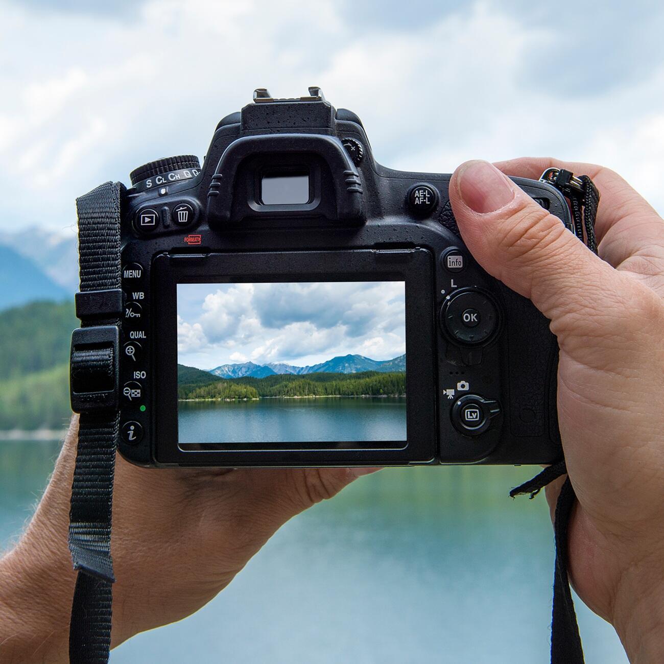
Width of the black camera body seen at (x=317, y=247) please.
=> 5.0 inches
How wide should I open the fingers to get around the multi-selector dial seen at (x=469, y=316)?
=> 0.6 inches
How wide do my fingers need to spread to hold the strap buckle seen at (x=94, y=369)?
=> 0.5 inches
